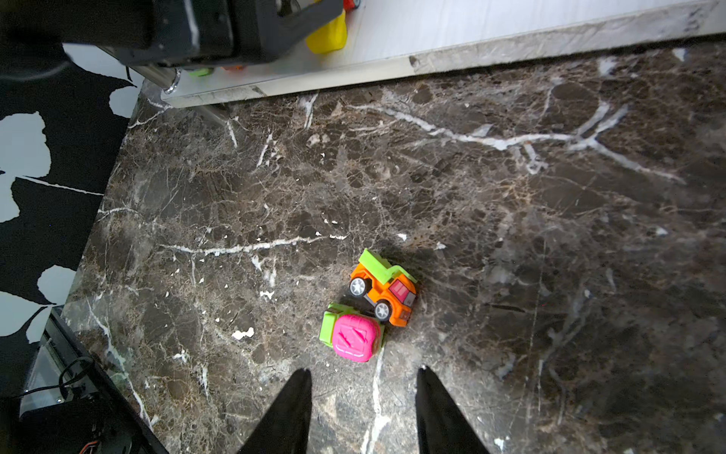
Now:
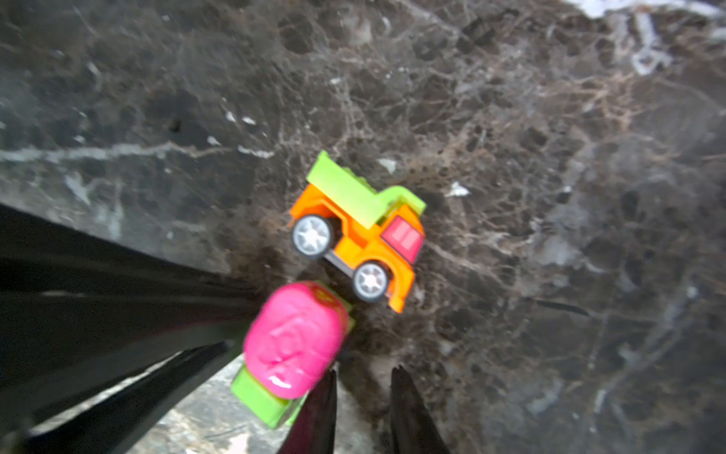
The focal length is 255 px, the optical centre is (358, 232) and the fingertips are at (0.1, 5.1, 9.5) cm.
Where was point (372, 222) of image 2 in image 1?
[385, 281]
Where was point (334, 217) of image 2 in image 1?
[368, 278]
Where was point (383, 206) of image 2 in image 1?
[390, 274]
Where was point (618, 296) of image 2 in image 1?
[541, 299]
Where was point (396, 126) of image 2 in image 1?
[405, 216]
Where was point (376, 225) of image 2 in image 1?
[386, 283]
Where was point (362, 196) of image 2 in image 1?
[381, 269]
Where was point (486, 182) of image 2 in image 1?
[454, 240]
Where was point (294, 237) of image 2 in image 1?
[350, 287]
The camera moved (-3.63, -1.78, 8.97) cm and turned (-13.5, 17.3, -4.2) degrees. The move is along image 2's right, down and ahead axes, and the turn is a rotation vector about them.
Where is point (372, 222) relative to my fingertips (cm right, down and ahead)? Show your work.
Same point in image 1: (385, 281)
Lens distortion: small
Corrected for the turn = (385, 281) rotated by (13.5, -17.3, 4.2) degrees = (306, 219)
Shift in x = 306 - 372 = -66 px
Pixels from centre = 306 - 358 = -52 px
Depth = (focal length * move right - pixels from centre * move ahead) / shift = (255 * (-3.63) - (-52) * 8.97) / (-66) = (-925.65 - (-466.44)) / (-66) = -459.21 / (-66) = 7.0 cm
Right of the camera = (x - centre x) * depth / focal length = (372 - 358) * 7.0 / 255 = 0.4 cm
Down from the camera = (y - centre y) * depth / focal length = (222 - 232) * 7.0 / 255 = -0.3 cm
Offset = (right, down, depth) - fingertips = (0.4, -0.3, 7.0) - (0.1, 5.1, 9.5) = (0.3, -5.4, -2.5) cm
If I closed now, would that point be between the fingertips? no
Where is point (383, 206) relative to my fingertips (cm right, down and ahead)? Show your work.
Same point in image 1: (390, 274)
Lens distortion: small
Corrected for the turn = (390, 274) rotated by (13.5, -17.3, 4.2) degrees = (311, 213)
Shift in x = 311 - 383 = -72 px
Pixels from centre = 311 - 358 = -47 px
Depth = (focal length * move right - pixels from centre * move ahead) / shift = (255 * (-3.63) - (-47) * 8.97) / (-72) = (-925.65 - (-421.59)) / (-72) = -504.06 / (-72) = 7.0 cm
Right of the camera = (x - centre x) * depth / focal length = (383 - 358) * 7.0 / 255 = 0.7 cm
Down from the camera = (y - centre y) * depth / focal length = (206 - 232) * 7.0 / 255 = -0.7 cm
Offset = (right, down, depth) - fingertips = (0.7, -0.7, 7.0) - (0.1, 5.1, 9.5) = (0.6, -5.8, -2.5) cm
If I closed now, would that point be between the fingertips? no
